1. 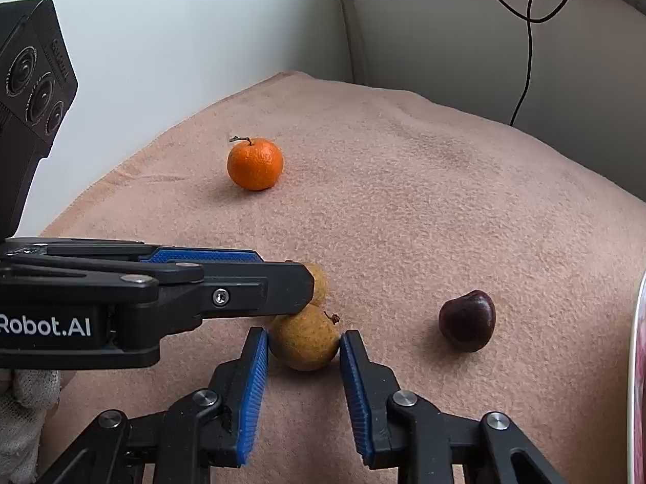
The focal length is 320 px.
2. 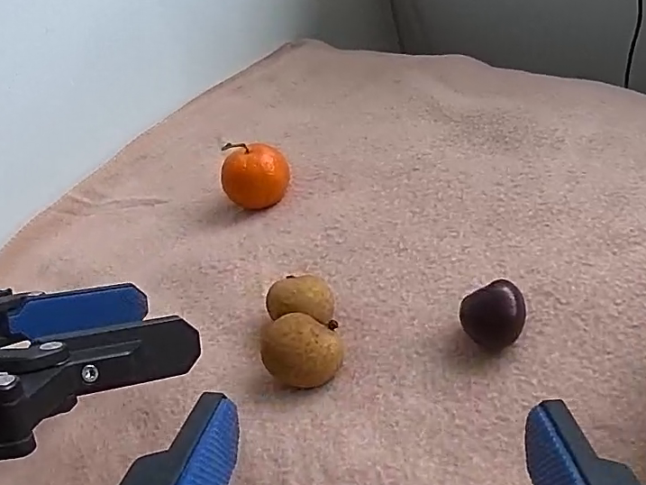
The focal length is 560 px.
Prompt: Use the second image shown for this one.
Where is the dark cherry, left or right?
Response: right

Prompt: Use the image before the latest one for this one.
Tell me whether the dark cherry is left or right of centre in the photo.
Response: right

